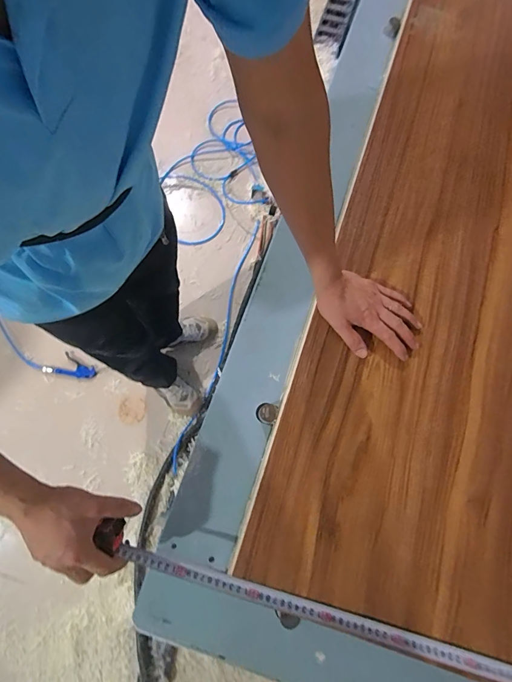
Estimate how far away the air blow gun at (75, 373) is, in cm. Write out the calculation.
Edge pixels: (42, 366), (97, 375)
Real size ≈ 20.5 cm
Size in pixels = sqrt((97 - 42)^2 + (375 - 366)^2) = 56 px
Focal length ≈ 360 px
Distance = focal length * real size / size in pixels = 360 * 20.5 / 56 = 131.8 cm
